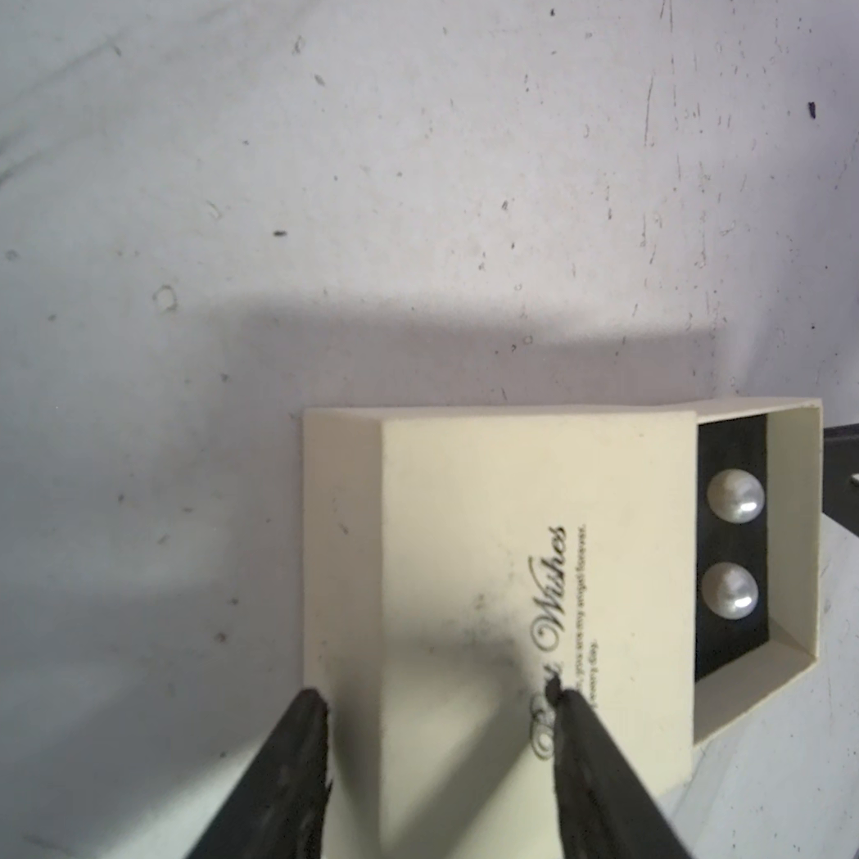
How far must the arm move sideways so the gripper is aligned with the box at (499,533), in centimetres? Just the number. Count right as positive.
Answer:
0.9
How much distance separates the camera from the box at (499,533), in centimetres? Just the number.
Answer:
9.5
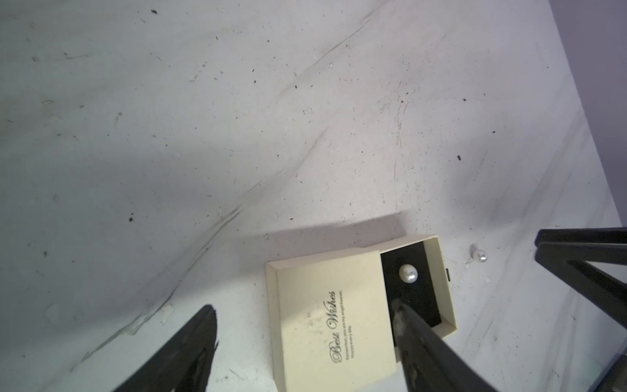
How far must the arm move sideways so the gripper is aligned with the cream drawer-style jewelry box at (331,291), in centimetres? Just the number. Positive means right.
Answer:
1.5
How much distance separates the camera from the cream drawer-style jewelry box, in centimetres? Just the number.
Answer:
14.6
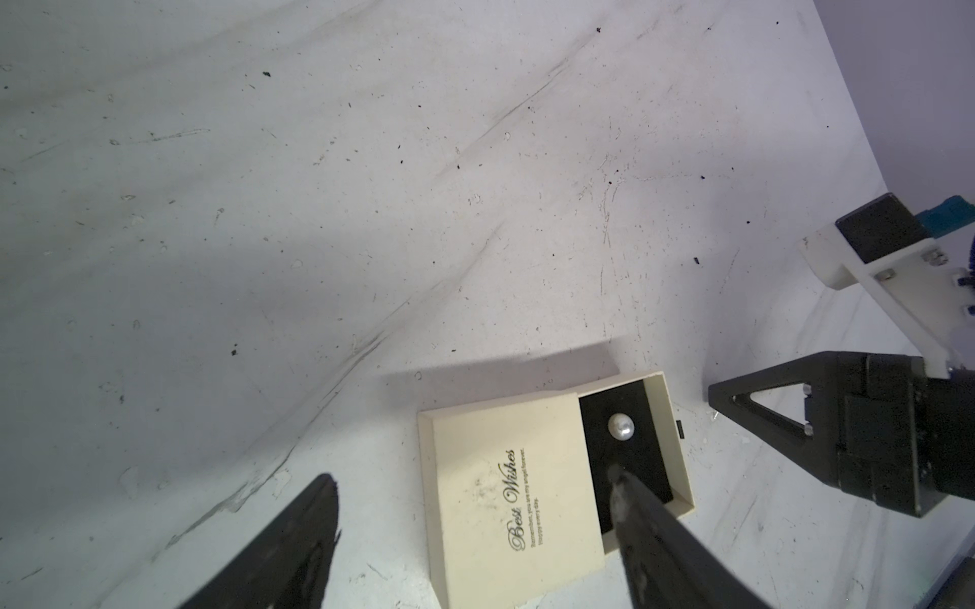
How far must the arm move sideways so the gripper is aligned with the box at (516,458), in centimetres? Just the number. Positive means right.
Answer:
1.7
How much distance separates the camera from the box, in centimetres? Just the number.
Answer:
16.2
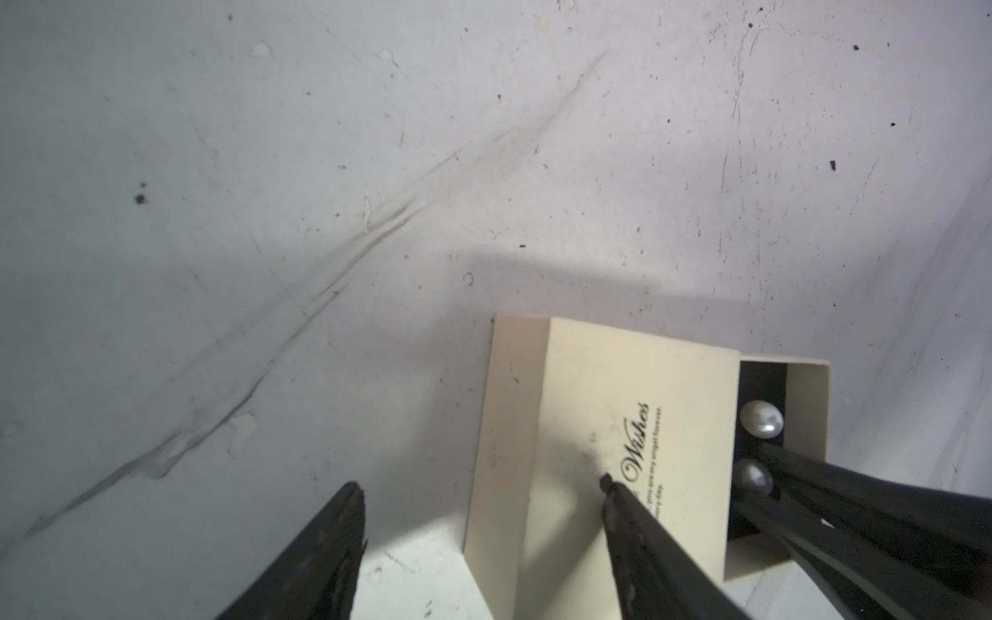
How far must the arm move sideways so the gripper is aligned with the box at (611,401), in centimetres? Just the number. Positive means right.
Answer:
3.6
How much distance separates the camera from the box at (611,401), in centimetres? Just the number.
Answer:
10.3
